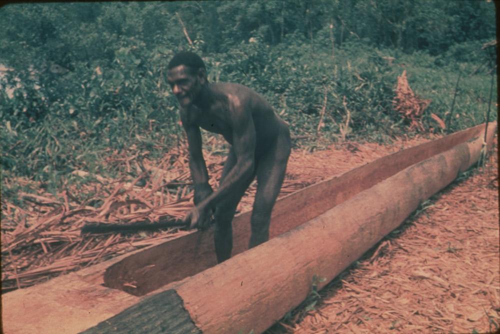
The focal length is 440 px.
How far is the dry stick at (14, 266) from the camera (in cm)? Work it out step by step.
Endpoints: (10, 250), (20, 288)
True span: about 25.8 cm
Span in pixels = sqrt((20 - 10)^2 + (288 - 250)^2) = 39 px
Distance from the camera = focal length * true span / span in pixels = 440 * 25.8 / 39 = 291.1 cm
